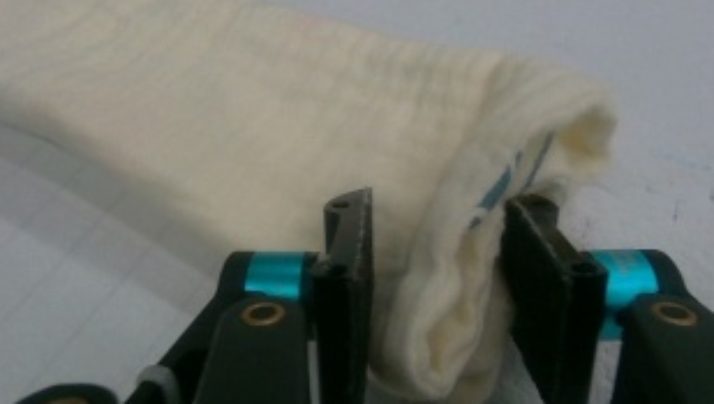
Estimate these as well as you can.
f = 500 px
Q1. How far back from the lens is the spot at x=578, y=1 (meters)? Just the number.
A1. 0.151

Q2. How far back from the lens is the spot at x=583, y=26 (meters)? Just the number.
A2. 0.144

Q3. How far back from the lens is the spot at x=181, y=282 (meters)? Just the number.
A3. 0.122

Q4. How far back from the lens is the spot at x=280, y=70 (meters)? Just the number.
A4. 0.136

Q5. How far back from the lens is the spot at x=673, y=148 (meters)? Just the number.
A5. 0.117

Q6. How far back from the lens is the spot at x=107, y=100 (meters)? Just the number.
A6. 0.139

